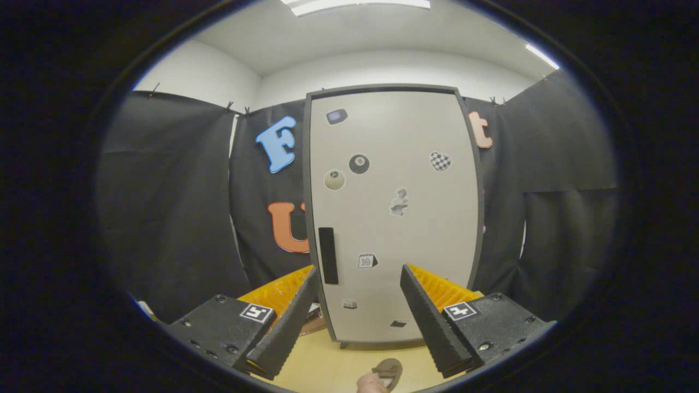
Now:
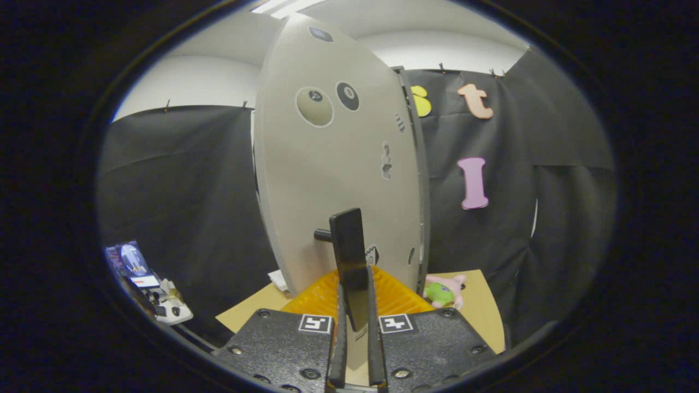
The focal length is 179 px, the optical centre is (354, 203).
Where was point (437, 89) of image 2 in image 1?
hidden
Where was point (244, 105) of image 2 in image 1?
[229, 106]
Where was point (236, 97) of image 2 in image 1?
[222, 96]
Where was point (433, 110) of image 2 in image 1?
hidden
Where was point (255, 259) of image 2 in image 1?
[229, 283]
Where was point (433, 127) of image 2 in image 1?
hidden
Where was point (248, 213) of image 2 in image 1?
[222, 232]
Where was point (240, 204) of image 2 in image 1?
[214, 220]
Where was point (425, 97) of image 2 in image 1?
hidden
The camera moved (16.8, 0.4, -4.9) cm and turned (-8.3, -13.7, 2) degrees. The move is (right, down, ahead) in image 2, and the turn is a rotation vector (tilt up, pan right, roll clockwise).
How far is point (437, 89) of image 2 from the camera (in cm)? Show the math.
In image 1: hidden, so can't triangulate
Depth: about 73.8 cm
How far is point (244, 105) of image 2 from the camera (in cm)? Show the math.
In image 1: (229, 106)
Lens distortion: too large to triangulate
Depth: about 100.4 cm
